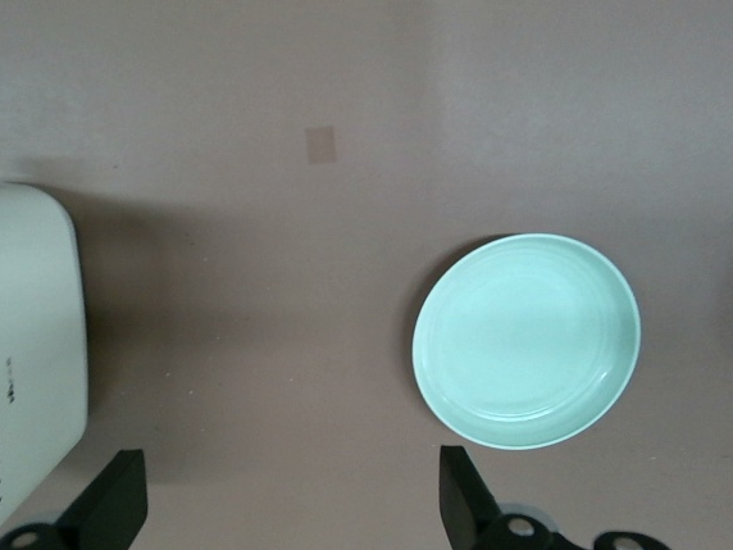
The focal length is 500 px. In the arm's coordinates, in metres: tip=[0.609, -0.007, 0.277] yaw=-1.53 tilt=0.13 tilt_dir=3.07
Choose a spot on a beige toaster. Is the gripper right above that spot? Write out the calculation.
Beige toaster: at (3, 342)
Going straight down, the gripper lands at: (320, 273)
Error right in the image ≈ -0.204 m
Error up in the image ≈ -0.016 m
Image right, in the arm's axes = (cos(yaw), sin(yaw)) = (cos(-1.53), sin(-1.53)) = (0.041, -0.999)
Image up, in the arm's axes = (-sin(yaw), cos(yaw)) = (0.999, 0.041)
Move = error right * image right + error up * image up = -0.204 * (0.041, -0.999) + (-0.016) * (0.999, 0.041) = (-0.024, 0.203) m
Goal = tip + move = (0.609, -0.007) + (-0.024, 0.203) = (0.585, 0.196) m
Length of the move = sqrt((-0.024)^2 + 0.203^2) = 0.204 m
Lined up (within 0.02 m)? 0.204 >= 0.02, so no
